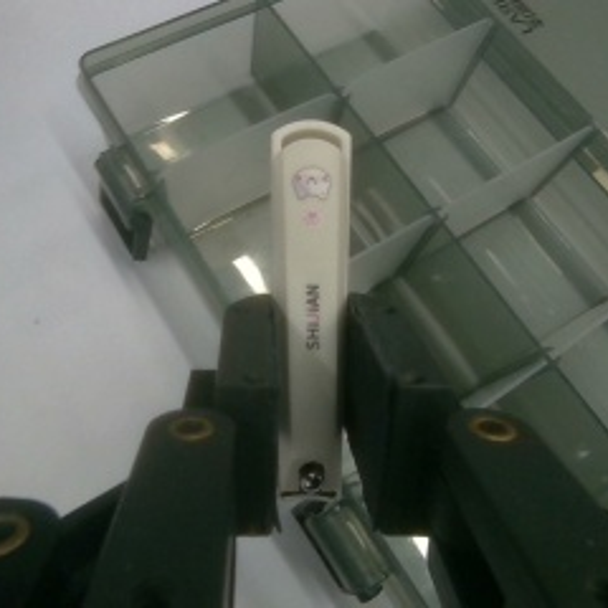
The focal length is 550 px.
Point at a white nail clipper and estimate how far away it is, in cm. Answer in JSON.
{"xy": [312, 143], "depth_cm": 8.5}
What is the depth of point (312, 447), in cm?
9.4
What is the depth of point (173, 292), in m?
0.182
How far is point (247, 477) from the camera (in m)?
0.075
